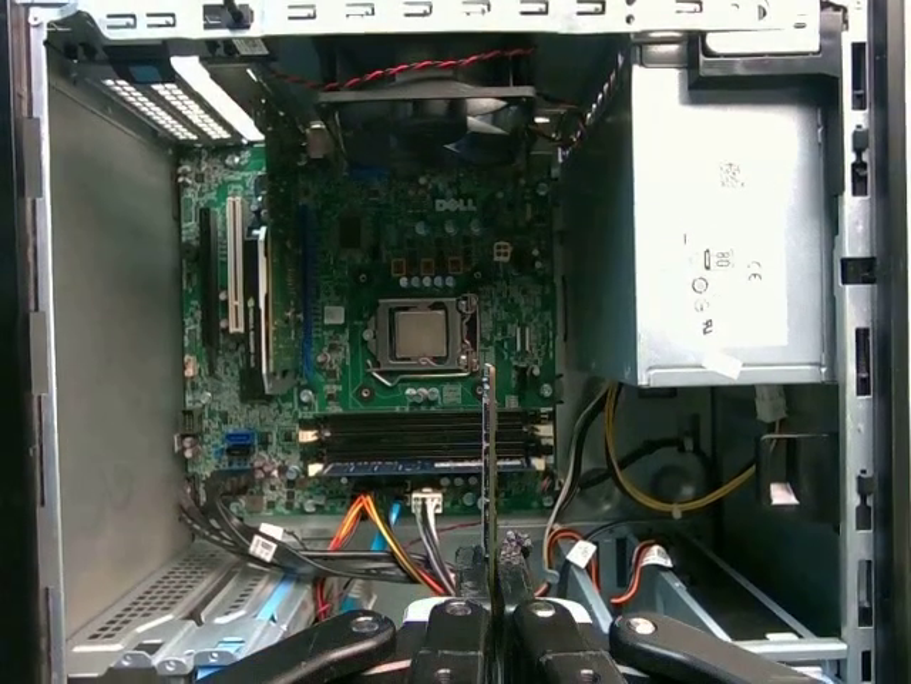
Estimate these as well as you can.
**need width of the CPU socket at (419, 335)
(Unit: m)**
0.049 metres

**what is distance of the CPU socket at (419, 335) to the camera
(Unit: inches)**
14.4 inches

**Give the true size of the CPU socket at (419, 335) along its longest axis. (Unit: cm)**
7.0 centimetres

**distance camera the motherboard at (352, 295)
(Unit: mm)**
370 millimetres

